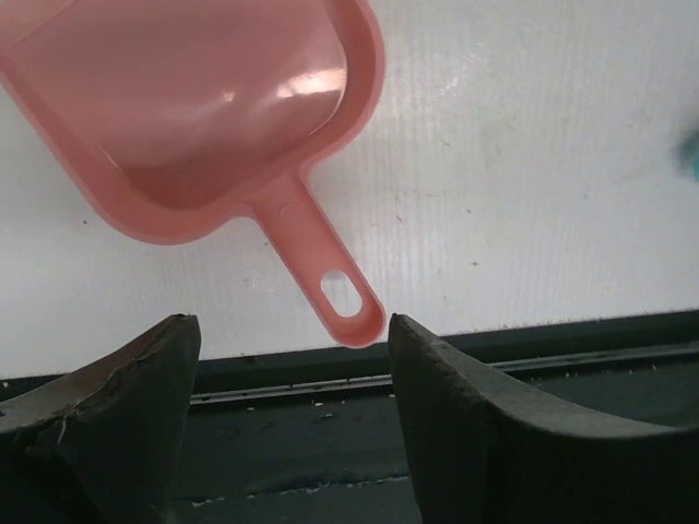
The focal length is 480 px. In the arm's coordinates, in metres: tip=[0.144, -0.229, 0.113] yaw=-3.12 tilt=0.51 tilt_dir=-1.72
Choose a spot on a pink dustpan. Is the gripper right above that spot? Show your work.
Pink dustpan: pixel (187, 109)
Where the gripper would land: (281, 262)
Gap right in the picture ≈ -0.039 m
Gap up in the picture ≈ 0.060 m
Picture right, in the arm's axes = (cos(yaw), sin(yaw)) = (cos(-3.12), sin(-3.12)) = (-1.000, -0.022)
Picture up, in the arm's axes = (-sin(yaw), cos(yaw)) = (0.022, -1.000)
Move = gap right × picture right + gap up × picture up = -0.039 × (-1.000, -0.022) + 0.060 × (0.022, -1.000) = (0.040, -0.059) m
Goal = tip + move = (0.144, -0.229) + (0.040, -0.059) = (0.184, -0.288) m
Distance to move = √(0.040² + (-0.059)²) = 0.071 m
Lined up (within 0.02 m)? 0.071 ≥ 0.02, so no
